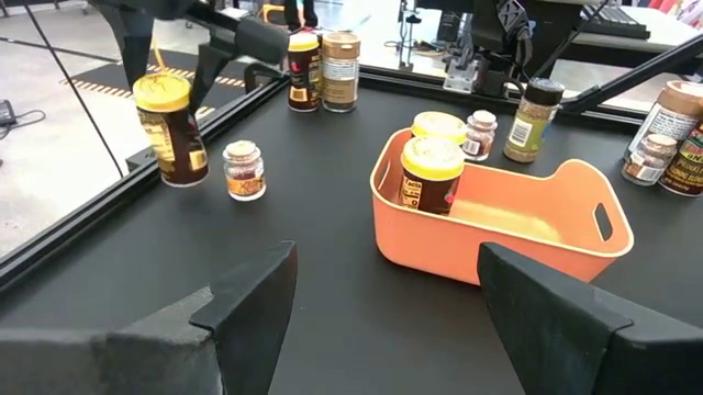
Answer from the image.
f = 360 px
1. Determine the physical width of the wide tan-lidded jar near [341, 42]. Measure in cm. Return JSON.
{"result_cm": 5.5}
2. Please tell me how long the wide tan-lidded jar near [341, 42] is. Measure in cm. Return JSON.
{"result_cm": 11.8}
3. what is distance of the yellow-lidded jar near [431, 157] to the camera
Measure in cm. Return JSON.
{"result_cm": 27.7}
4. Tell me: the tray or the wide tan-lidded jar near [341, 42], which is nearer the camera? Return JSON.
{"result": "tray"}
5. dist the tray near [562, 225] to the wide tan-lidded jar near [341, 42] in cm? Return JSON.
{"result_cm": 38.5}
